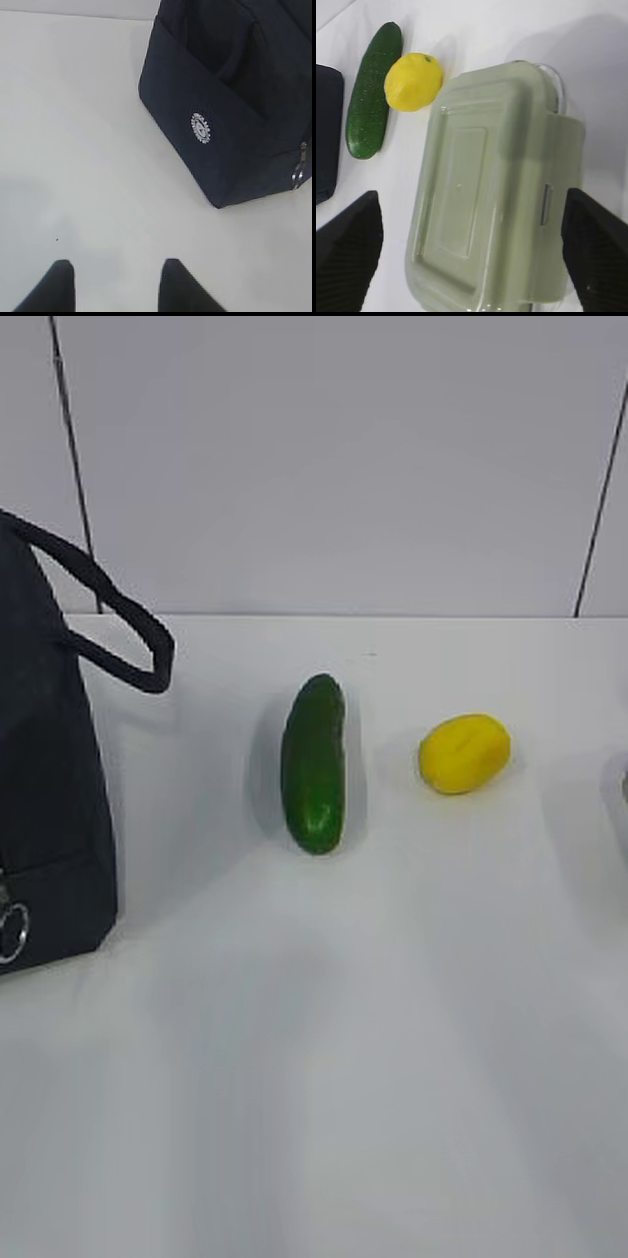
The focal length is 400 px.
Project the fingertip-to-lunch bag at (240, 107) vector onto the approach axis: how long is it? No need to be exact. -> 21 cm
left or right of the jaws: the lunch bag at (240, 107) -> right
